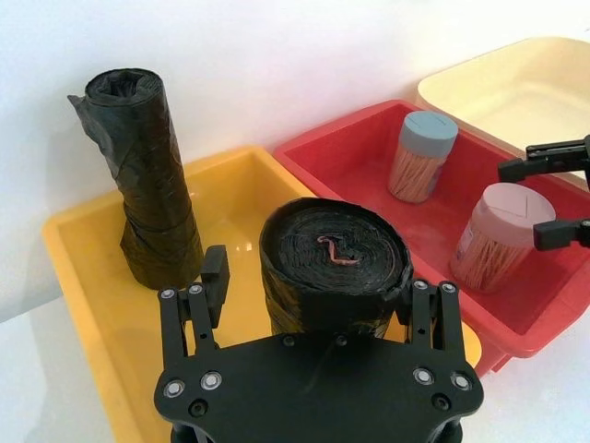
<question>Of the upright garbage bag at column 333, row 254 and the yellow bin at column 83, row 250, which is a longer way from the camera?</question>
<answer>the yellow bin</answer>
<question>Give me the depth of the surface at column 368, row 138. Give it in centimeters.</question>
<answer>approximately 39.7 centimeters</answer>
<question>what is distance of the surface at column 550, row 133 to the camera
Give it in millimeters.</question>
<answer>approximately 495 millimeters</answer>
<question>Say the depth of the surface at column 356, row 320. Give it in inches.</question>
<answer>approximately 5.2 inches</answer>
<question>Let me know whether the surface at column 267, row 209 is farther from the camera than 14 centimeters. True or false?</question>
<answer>true</answer>
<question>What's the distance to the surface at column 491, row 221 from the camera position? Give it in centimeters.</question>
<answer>approximately 26.0 centimeters</answer>
